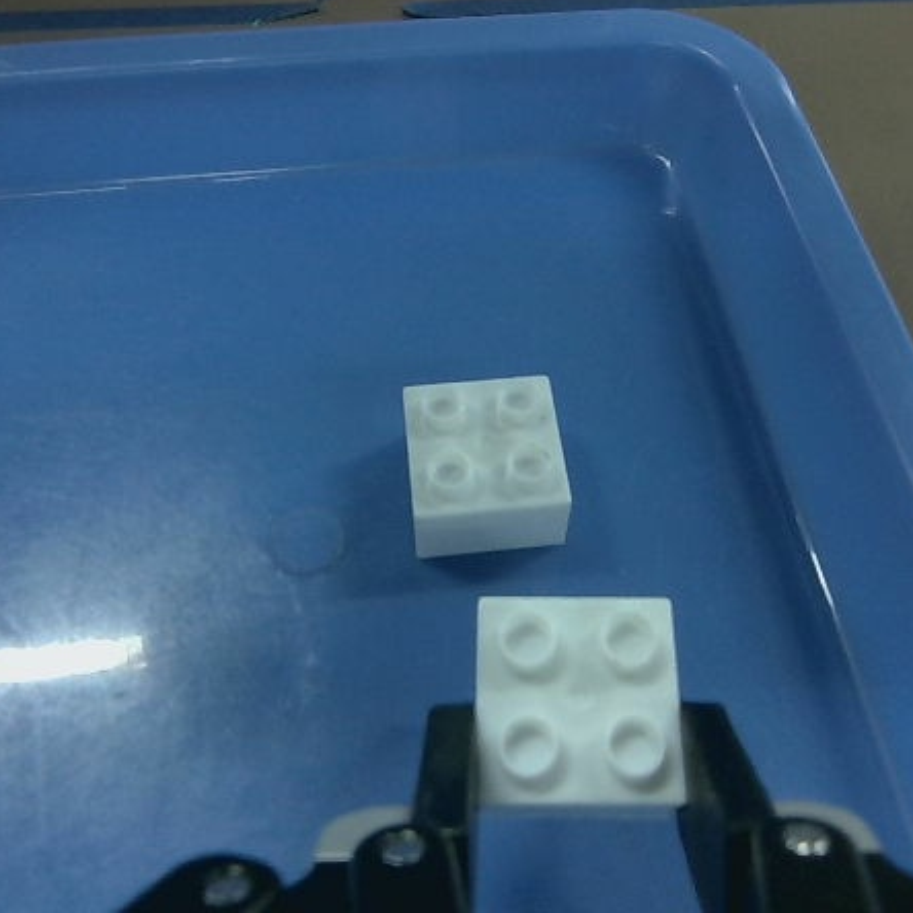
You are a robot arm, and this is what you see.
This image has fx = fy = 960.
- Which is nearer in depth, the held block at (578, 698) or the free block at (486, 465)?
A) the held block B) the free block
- A
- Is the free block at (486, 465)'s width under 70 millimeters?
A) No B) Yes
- B
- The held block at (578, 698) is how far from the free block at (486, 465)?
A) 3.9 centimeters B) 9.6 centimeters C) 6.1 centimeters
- C
